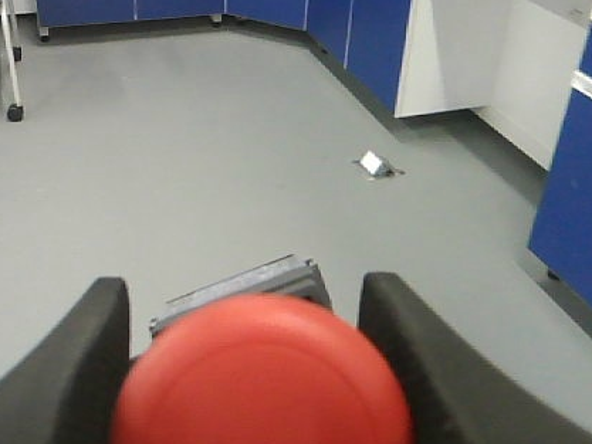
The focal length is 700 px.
- pixel column 217, row 207 camera range: 1.88 meters
- pixel column 386, row 53 camera range: 2.22 meters
- pixel column 508, row 317 camera range: 1.63 meters
- pixel column 161, row 141 camera range: 2.14 meters
- pixel column 322, row 258 camera range: 1.74 meters
